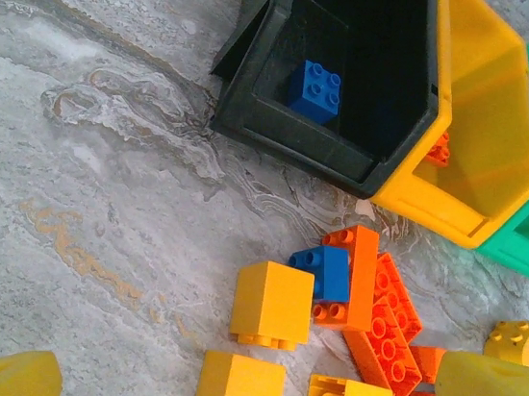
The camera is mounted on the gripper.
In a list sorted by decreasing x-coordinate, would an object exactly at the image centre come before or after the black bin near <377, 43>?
After.
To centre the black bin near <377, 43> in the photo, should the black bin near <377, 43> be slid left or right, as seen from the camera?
Left.
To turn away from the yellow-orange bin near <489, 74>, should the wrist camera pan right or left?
Left.
